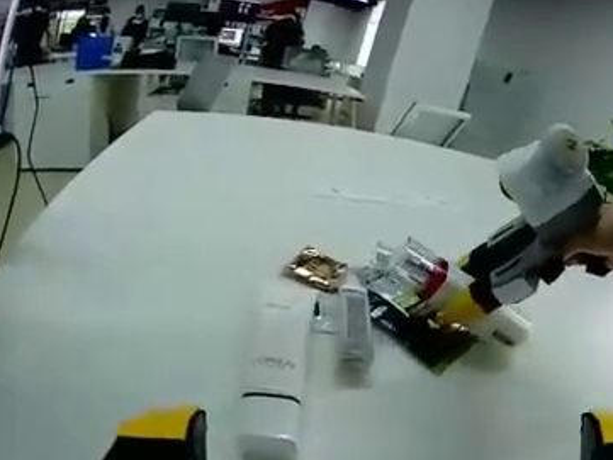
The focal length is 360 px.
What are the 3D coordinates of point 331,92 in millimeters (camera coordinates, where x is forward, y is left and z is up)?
(2457, -145, 988)

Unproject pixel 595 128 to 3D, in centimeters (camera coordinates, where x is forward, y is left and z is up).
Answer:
(204.0, -216.6, 86.8)

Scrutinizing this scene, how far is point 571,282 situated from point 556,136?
16.80 inches

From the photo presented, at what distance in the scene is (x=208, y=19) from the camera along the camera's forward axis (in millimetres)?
4630

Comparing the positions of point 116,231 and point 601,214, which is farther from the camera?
point 116,231

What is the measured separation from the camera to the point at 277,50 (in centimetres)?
371.5

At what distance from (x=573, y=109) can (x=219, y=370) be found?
3.181m

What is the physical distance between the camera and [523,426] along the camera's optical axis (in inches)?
9.27

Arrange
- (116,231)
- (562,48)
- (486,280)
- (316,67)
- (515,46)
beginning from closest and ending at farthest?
(486,280), (116,231), (562,48), (515,46), (316,67)

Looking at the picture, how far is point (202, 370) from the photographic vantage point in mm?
269

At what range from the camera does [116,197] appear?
505 mm

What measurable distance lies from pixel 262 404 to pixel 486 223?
0.594 m

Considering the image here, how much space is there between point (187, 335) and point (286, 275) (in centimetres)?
13.8

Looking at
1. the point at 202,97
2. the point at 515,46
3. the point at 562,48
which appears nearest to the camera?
the point at 202,97

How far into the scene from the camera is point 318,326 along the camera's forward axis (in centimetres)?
33.4

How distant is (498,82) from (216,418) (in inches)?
152.98

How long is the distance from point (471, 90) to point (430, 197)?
3.541 meters

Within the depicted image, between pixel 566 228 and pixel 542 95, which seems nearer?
pixel 566 228

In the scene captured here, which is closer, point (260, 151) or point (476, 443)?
point (476, 443)

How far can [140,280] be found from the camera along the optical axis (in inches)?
13.92

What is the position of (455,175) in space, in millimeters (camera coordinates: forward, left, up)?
(936, -412, 158)

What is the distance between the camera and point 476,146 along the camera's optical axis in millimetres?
3435

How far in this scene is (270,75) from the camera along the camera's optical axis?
8.934ft
